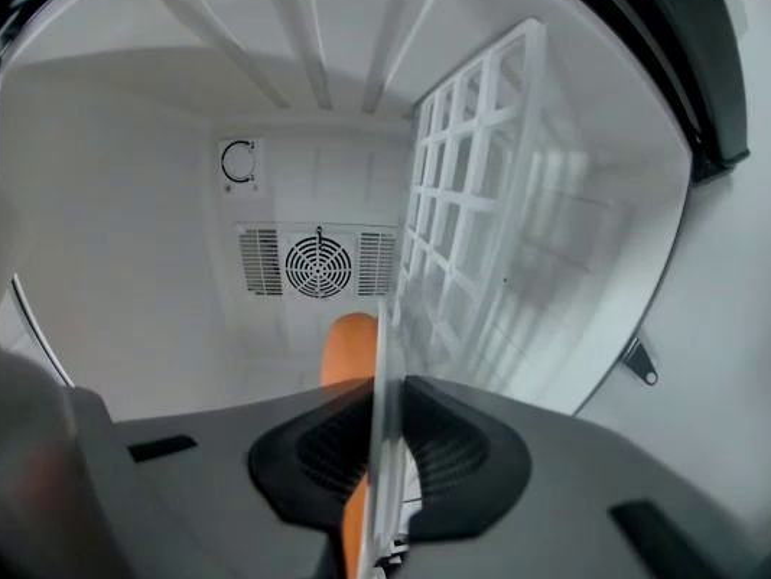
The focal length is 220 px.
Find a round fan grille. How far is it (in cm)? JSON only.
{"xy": [315, 264], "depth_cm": 25.5}
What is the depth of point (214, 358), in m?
0.220
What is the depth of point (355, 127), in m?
0.199
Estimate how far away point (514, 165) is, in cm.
6.0
